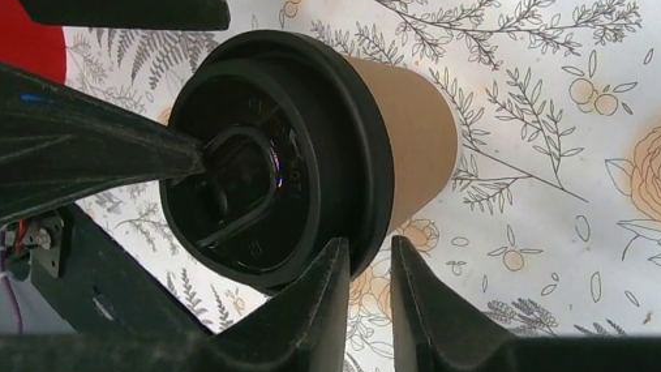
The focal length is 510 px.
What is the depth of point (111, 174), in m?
0.155
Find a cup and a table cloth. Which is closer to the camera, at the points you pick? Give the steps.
Cup: pixel (329, 145), depth ~ 14.3 cm
Table cloth: pixel (596, 11), depth ~ 18.9 cm
Compare the depths: 14.3 < 18.9
Closer to the camera: cup
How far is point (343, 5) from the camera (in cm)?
24.8
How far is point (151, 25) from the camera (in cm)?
19.6
